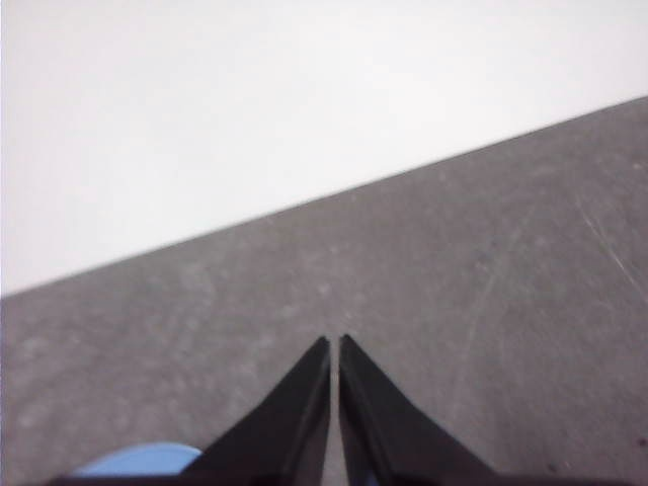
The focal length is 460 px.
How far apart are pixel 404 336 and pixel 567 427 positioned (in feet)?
0.477

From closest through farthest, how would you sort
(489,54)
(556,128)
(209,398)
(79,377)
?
(209,398), (79,377), (489,54), (556,128)

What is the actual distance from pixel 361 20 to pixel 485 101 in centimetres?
21.8

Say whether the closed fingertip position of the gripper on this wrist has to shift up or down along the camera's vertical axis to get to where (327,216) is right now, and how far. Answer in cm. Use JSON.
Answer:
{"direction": "up", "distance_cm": 6.8}

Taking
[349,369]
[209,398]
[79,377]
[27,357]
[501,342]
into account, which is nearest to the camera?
[349,369]

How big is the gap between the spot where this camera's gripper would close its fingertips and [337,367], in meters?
0.278

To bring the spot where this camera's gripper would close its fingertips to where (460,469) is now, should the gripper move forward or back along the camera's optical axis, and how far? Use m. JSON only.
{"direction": "back", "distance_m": 0.057}

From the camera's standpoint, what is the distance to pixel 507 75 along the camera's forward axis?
0.669 meters

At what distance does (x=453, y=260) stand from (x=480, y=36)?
0.358 meters

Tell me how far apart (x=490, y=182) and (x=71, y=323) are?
59.3 centimetres

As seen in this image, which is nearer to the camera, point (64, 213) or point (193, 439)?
point (193, 439)

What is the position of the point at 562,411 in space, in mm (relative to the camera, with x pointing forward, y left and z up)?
(293, -147, -109)

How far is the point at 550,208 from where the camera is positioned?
1.681ft

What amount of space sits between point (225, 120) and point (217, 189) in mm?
112

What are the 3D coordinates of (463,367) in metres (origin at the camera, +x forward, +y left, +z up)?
(0.349, -0.100, -0.096)

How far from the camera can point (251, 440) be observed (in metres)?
0.074

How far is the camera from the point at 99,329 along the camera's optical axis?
578mm

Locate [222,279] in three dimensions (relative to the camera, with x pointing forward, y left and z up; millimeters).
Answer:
(599, 144, -50)

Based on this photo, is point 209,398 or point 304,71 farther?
point 304,71

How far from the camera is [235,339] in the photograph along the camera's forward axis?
47.0cm

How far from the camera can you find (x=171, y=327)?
1.741 ft

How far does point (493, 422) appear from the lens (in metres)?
0.301

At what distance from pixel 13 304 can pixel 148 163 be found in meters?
0.329

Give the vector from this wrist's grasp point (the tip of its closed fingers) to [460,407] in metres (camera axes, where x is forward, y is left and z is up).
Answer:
(0.195, -0.088, -0.086)

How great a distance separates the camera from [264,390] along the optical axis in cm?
39.2

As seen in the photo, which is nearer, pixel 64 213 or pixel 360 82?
pixel 360 82

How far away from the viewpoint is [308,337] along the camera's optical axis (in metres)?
0.438
